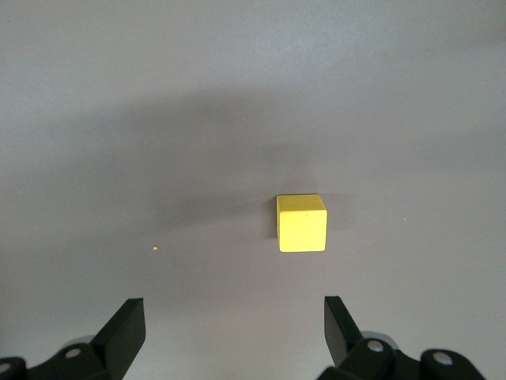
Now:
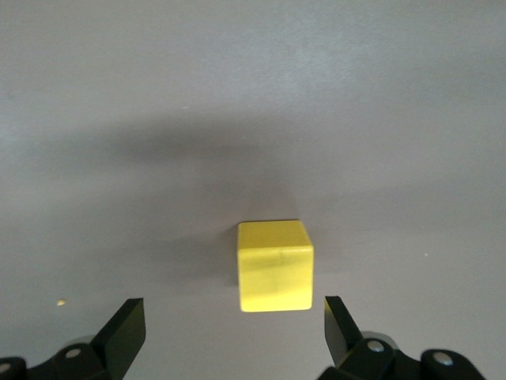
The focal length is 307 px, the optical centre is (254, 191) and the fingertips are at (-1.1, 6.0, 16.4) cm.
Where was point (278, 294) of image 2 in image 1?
[304, 241]
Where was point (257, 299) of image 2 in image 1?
[290, 244]
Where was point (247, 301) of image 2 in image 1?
[283, 245]
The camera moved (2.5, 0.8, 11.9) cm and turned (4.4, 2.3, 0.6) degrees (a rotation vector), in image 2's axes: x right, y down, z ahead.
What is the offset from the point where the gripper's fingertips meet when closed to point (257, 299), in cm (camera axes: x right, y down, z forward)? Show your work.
Match in image 1: (290, 244)
Lens distortion: small
With the camera's turn undone = (290, 244) rotated by (-4.4, -2.3, -0.6) degrees = (279, 268)
Parallax in y = 268 - 299 = -31 px
Pixels from centre = 268 - 191 = 77 px
Depth = (focal length * move down - pixels from centre * move ahead) / parallax = (307 * 0.8 - 77 * 11.9) / (-31) = (245.6 - 916.3) / (-31) = -670.7 / (-31) = 21.6 cm
Right of the camera = (x - centre x) * depth / focal length = (257 - 254) * 21.6 / 307 = 0.2 cm
Down from the camera = (y - centre y) * depth / focal length = (299 - 191) * 21.6 / 307 = 7.6 cm
Offset = (right, down, depth) - fingertips = (0.2, 7.6, 21.6) - (-1.1, 6.0, 16.4) = (1.3, 1.6, 5.2) cm
Between the fingers? no
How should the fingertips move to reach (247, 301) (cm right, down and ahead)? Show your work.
Match in image 1: (283, 245)
Lens distortion: small
With the camera's turn undone = (283, 245) rotated by (-4.4, -2.3, -0.6) degrees = (272, 269)
Parallax in y = 269 - 301 = -32 px
Pixels from centre = 269 - 191 = 78 px
Depth = (focal length * move down - pixels from centre * move ahead) / parallax = (307 * 0.8 - 78 * 11.9) / (-32) = (245.6 - 928.2) / (-32) = -682.6 / (-32) = 21.3 cm
Right of the camera = (x - centre x) * depth / focal length = (247 - 254) * 21.3 / 307 = -0.5 cm
Down from the camera = (y - centre y) * depth / focal length = (301 - 191) * 21.3 / 307 = 7.6 cm
Offset = (right, down, depth) - fingertips = (-0.5, 7.6, 21.3) - (-1.1, 6.0, 16.4) = (0.6, 1.6, 4.9) cm
Between the fingers? no
